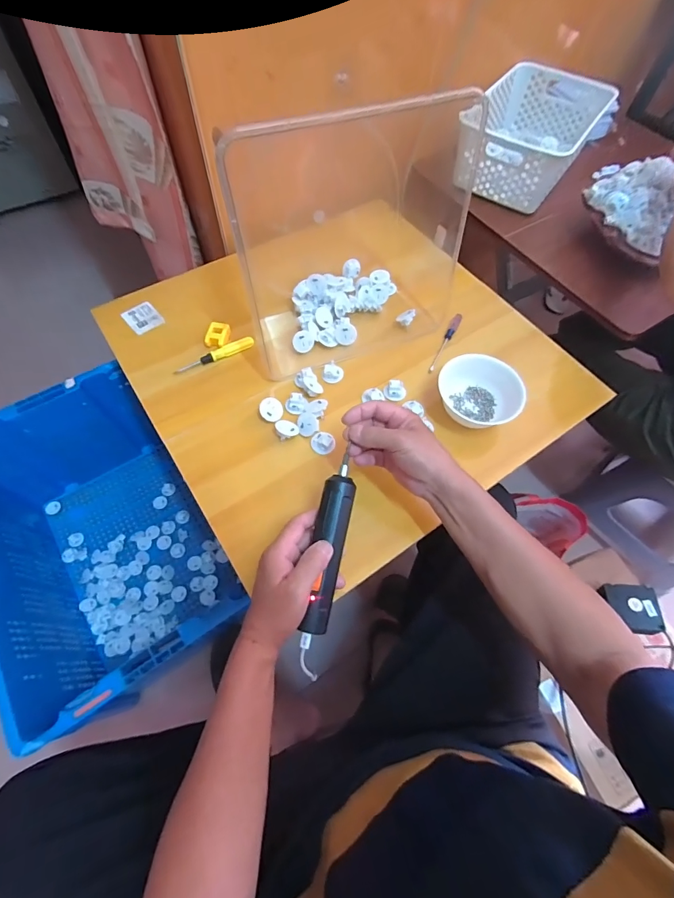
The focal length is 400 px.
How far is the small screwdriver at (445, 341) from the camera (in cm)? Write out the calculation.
Edge pixels: (459, 313), (430, 373)
Physical size parallel to the image plane ~ 10.7 cm
Apparent size = sqrt((459 - 430)**2 + (373 - 313)**2) = 67 px
Depth = focal length * physical size / apparent size = 400 * 10.7 / 67 = 63.9 cm
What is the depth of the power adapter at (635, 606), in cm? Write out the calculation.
Edge pixels: (609, 584), (653, 635)
Physical size parallel to the image plane ~ 11.3 cm
Apparent size = sqrt((653 - 609)**2 + (635 - 584)**2) = 67 px
Depth = focal length * physical size / apparent size = 400 * 11.3 / 67 = 67.5 cm
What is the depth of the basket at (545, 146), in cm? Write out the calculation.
Edge pixels: (569, 72), (476, 195)
Physical size parallel to the image plane ~ 29.9 cm
Apparent size = sqrt((569 - 476)**2 + (195 - 72)**2) = 154 px
Depth = focal length * physical size / apparent size = 400 * 29.9 / 154 = 77.7 cm
